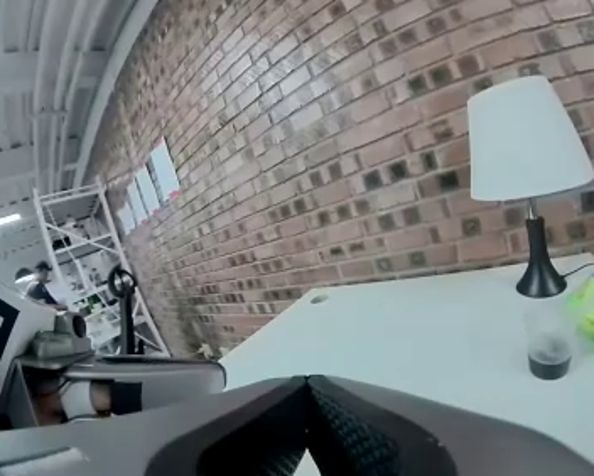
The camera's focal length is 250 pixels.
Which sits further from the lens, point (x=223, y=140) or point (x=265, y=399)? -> Point (x=223, y=140).
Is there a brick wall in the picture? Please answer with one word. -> Yes
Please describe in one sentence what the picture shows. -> The picture shows a white table bearing a lamp and a clear cup of dark contents beside a brick wall, with shelving and a person in the background and part of a gripper in the foreground.
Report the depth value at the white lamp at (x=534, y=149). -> 26 centimeters.
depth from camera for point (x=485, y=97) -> 30 centimeters.
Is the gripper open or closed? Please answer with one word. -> Closed
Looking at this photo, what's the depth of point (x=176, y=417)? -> 7 centimeters.
